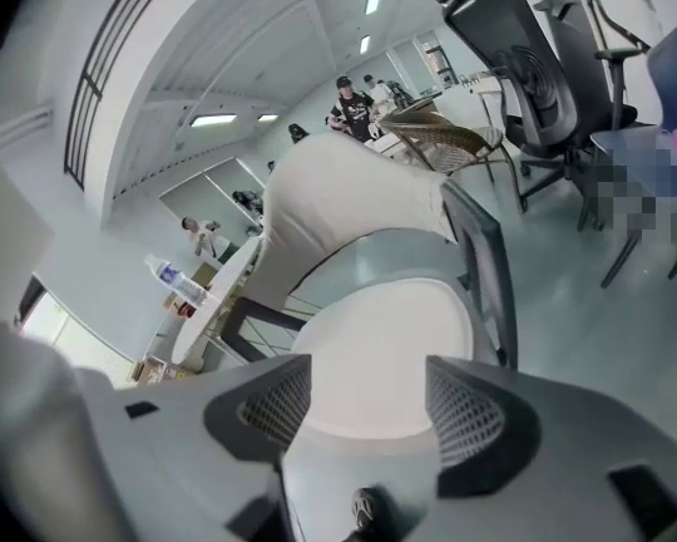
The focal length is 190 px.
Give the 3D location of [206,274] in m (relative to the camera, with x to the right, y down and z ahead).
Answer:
(-2.297, 0.069, 2.986)

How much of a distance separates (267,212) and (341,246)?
0.213m

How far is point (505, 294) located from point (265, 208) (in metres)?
0.515

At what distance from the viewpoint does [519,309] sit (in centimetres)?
51.8

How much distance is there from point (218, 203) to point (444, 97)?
529.8 cm

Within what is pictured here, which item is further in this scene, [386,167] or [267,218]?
[267,218]

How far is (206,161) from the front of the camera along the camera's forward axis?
3.766 metres

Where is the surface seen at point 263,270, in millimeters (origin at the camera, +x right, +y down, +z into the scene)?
(-188, -1, 465)

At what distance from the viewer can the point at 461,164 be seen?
0.626 m

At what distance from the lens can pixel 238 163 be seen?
4.521 m

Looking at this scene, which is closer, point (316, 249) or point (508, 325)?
point (508, 325)

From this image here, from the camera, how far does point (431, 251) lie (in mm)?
979

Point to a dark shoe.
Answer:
[365,507]

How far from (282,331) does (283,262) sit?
18.1 cm

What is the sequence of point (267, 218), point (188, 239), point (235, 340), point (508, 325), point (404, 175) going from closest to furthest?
point (508, 325) < point (404, 175) < point (235, 340) < point (267, 218) < point (188, 239)

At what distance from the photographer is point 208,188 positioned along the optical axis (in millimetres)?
3707

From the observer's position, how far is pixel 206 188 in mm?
3649

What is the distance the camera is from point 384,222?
1.311 feet
